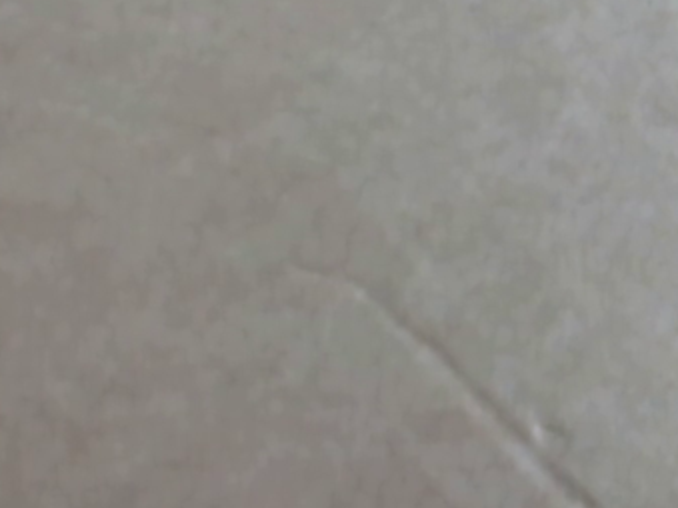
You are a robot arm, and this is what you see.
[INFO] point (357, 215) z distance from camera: 139 millimetres
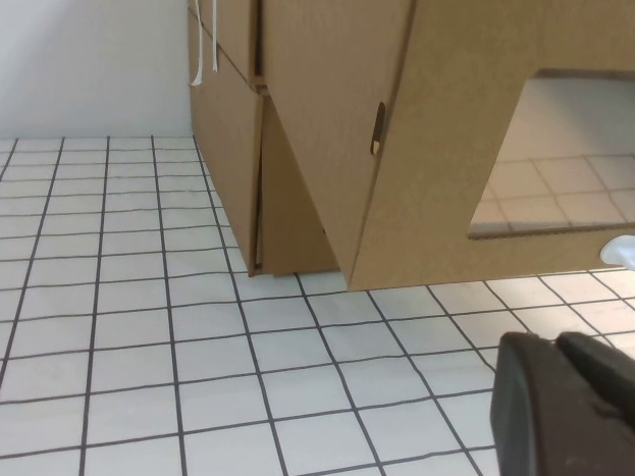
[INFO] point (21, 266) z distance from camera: 460 millimetres
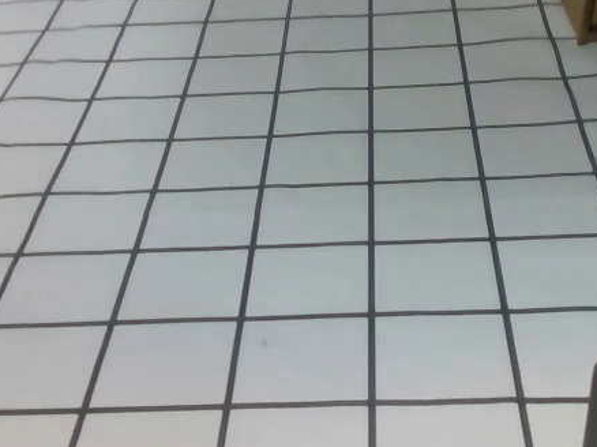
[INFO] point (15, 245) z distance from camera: 356 millimetres
